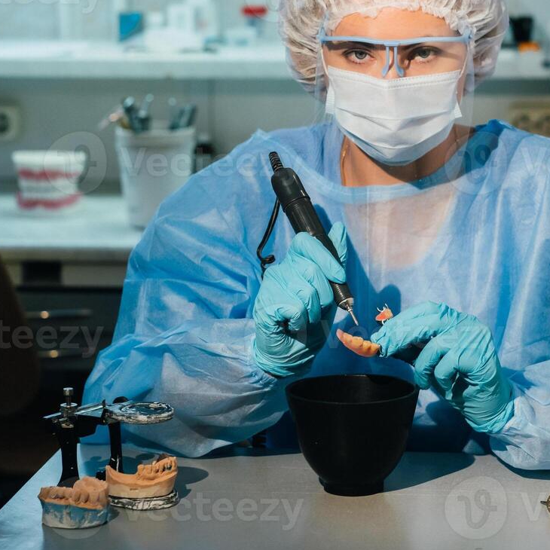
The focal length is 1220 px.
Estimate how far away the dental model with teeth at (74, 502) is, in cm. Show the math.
Edge pixels: (40, 502), (109, 502)
True size ≈ 6.3 cm
Size in the image = 109 - 40 = 69 px
Distance from the camera = focal length · true size / size in the image = 1220 · 6.3 / 69 = 111.4 cm
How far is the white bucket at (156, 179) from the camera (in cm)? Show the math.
Edge pixels: (143, 132), (143, 228)
True size ≈ 20.2 cm
Size in the image = 228 - 132 = 96 px
Distance from the camera = focal length · true size / size in the image = 1220 · 20.2 / 96 = 256.7 cm
